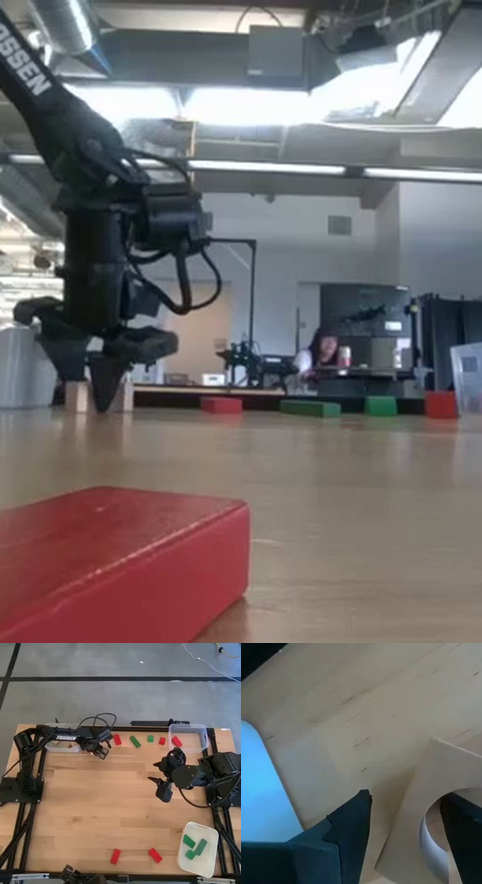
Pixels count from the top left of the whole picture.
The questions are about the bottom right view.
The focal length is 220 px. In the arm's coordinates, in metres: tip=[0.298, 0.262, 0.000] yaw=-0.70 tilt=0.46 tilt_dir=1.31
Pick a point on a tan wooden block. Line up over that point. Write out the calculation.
Tan wooden block: pixel (422, 791)
Spot straight below the gripper: (405, 803)
Error right in the picture ≈ 0.009 m
Error up in the picture ≈ 0.008 m
Picture right, in the arm's axes = (cos(yaw), sin(yaw)) = (cos(-0.70), sin(-0.70)) = (0.765, -0.644)
Picture up, in the arm's axes = (-sin(yaw), cos(yaw)) = (0.644, 0.765)
Move = error right · picture right + error up · picture up = 0.009 · (0.765, -0.644) + 0.008 · (0.644, 0.765) = (0.012, 0.000) m
New position = tip + move = (0.298, 0.262) + (0.012, 0.000) = (0.310, 0.262) m
Distance to move = √(0.012² + 0.000²) = 0.012 m
Already lined up (within 0.02 m)? 0.012 < 0.02, so yes
